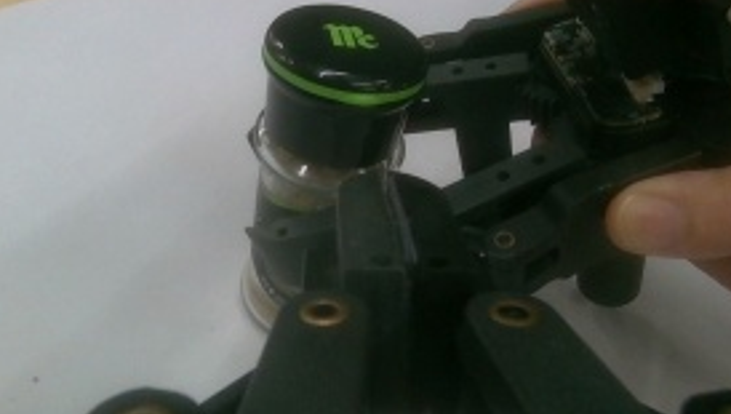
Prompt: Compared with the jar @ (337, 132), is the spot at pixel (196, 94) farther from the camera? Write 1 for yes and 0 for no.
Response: 1

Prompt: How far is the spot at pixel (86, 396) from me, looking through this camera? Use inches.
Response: about 6.9 in

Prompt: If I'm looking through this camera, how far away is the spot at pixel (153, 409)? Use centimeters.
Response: about 6.0 cm

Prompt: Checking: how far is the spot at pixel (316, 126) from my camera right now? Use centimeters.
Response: about 13.7 cm

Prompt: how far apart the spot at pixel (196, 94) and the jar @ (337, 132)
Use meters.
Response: about 0.176 m

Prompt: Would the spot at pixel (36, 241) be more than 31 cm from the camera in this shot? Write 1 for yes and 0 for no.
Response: 0

